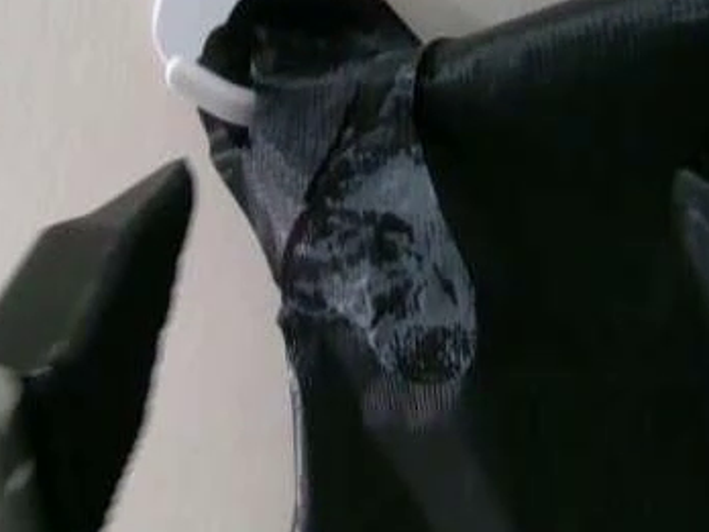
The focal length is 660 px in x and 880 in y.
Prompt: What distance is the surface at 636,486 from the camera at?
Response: 0.145 m

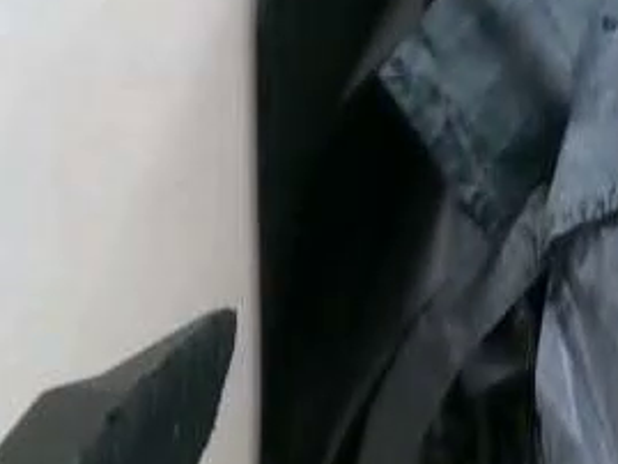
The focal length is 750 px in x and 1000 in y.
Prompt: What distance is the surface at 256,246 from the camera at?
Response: 0.334 m

